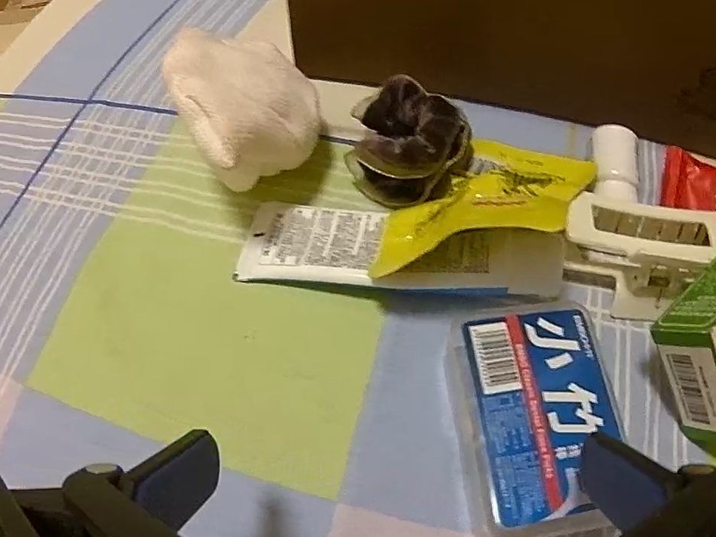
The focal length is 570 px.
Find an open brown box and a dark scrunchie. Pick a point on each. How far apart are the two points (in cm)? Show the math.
Open brown box: pixel (567, 47), depth ≈ 25.4 cm
Dark scrunchie: pixel (411, 138), depth ≈ 23.9 cm
Gap across the image ≈ 9.7 cm
Depth gap = 25.4 - 23.9 = 1.5 cm
Straight-line distance = √(gap across the image² + depth gap²) = √(9.7² + 1.5²) = 9.8 cm
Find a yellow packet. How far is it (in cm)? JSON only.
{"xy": [484, 198], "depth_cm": 21.4}
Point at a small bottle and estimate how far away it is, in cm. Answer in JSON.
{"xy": [616, 153], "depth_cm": 25.4}
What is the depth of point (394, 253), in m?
0.226
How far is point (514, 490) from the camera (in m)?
0.170
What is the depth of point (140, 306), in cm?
23.1
